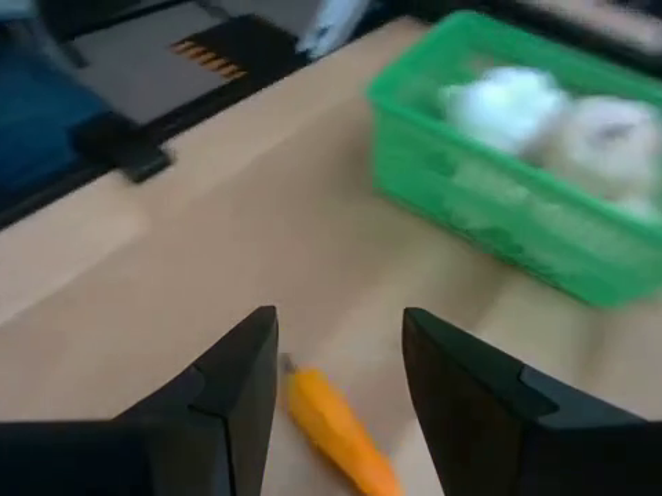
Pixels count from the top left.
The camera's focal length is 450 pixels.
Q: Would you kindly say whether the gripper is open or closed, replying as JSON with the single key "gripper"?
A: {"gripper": "open"}
Q: I need the actual distance from point (446, 76) to the green basket located at (544, 207), not the on-screen one. Give it in centimeters. Digits only.
A: 11.7
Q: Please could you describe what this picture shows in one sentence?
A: A dark two-fingered gripper is above a light brown table, with an orange, carrot-like object near its fingers and a green basket holding whitish, rounded items further back.
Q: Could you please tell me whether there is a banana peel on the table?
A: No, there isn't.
